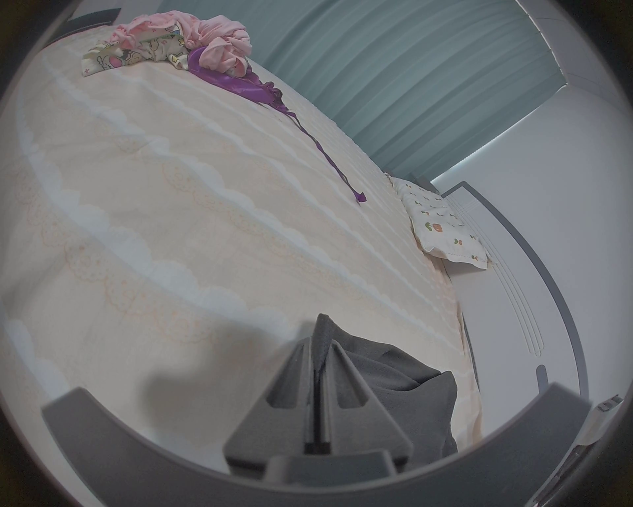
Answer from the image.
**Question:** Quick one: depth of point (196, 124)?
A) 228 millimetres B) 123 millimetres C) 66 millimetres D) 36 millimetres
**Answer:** B

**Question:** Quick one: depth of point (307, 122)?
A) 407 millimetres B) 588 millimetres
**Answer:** A

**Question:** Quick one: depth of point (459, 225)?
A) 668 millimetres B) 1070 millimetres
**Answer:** A

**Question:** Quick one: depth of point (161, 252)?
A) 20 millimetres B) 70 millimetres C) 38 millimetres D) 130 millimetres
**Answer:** B

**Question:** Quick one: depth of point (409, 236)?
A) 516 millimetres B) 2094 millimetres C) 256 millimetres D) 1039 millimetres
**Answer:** A

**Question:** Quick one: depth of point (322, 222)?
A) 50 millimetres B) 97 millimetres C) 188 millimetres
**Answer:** C

